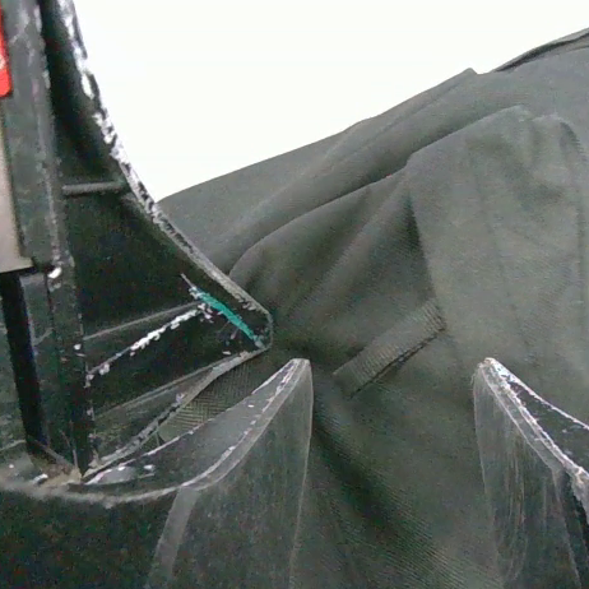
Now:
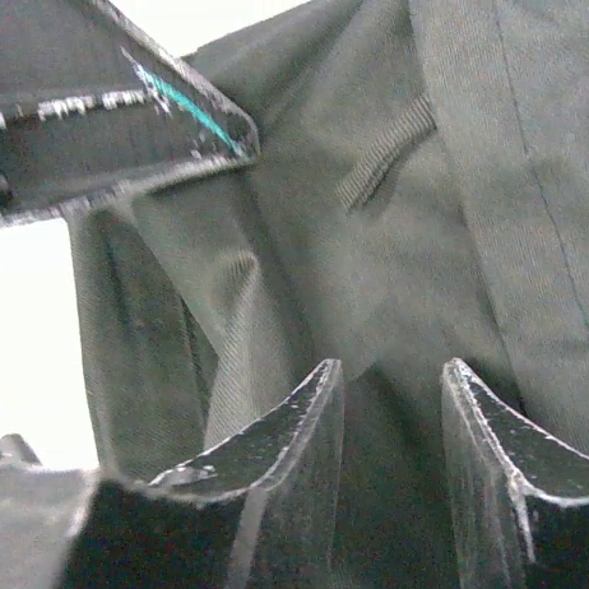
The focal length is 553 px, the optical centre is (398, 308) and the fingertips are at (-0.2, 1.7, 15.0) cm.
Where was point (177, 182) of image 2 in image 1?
[211, 381]
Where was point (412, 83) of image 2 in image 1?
[421, 288]
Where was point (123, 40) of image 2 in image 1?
[184, 267]
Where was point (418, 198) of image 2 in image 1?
[425, 385]
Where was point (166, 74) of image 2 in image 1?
[212, 289]
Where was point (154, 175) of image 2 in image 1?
[198, 381]
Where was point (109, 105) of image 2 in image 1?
[173, 326]
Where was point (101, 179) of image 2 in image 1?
[157, 393]
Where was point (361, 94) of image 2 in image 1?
[370, 293]
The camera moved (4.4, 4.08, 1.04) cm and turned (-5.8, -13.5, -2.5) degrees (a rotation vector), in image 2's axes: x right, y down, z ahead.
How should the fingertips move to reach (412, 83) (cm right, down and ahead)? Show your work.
Match in image 1: (421, 288)
Lens distortion: small
With the camera's turn undone = (421, 288) rotated by (5.8, 13.5, 2.5) degrees = (558, 233)
Disparity in y = 233 - 83 = 150 px
Pixels from centre = 233 - 308 = -75 px
Depth = (focal length × move down - pixels from centre × move ahead) / disparity = (553 × 4.08 - (-75) × 1.04) / 150 = (2256.24 - (-78)) / 150 = 2334.24 / 150 = 15.6 cm
Right of the camera = (x - centre x) × depth / focal length = (412 - 398) × 15.6 / 553 = 0.4 cm
Down from the camera = (y - centre y) × depth / focal length = (83 - 308) × 15.6 / 553 = -6.3 cm
Offset = (right, down, depth) - fingertips = (0.4, -6.3, 15.6) - (-0.2, 1.7, 15.0) = (0.6, -8.0, 0.6) cm
Would closing now pinch that exact spot? no
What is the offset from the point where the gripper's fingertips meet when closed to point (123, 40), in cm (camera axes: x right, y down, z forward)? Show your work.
Match in image 1: (184, 267)
Lens distortion: small
With the camera's turn undone = (184, 267) rotated by (5.8, 13.5, 2.5) degrees = (325, 208)
Disparity in x = 325 - 123 = 202 px
Pixels from centre = 325 - 398 = -73 px
Depth = (focal length × move right - pixels from centre × move ahead) / disparity = (553 × 4.4 - (-73) × 1.04) / 202 = (2433.2 - (-75.92)) / 202 = 2509.12 / 202 = 12.4 cm
Right of the camera ≈ -6.3 cm
Down from the camera ≈ -6.1 cm
Offset = (right, down, depth) - fingertips = (-6.3, -6.1, 12.4) - (-0.2, 1.7, 15.0) = (-6.1, -7.8, -2.6) cm
Would closing now pinch that exact spot? no
